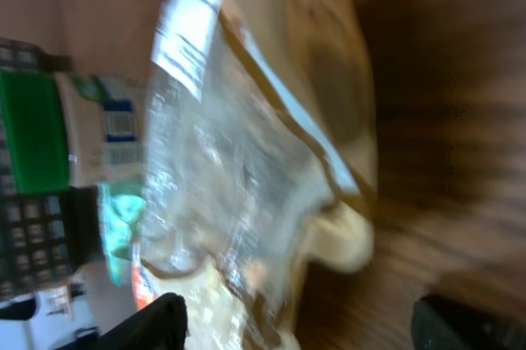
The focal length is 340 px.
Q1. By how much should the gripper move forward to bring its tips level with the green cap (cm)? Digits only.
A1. 8.7

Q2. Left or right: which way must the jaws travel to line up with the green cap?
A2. left

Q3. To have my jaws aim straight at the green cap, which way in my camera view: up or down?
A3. up

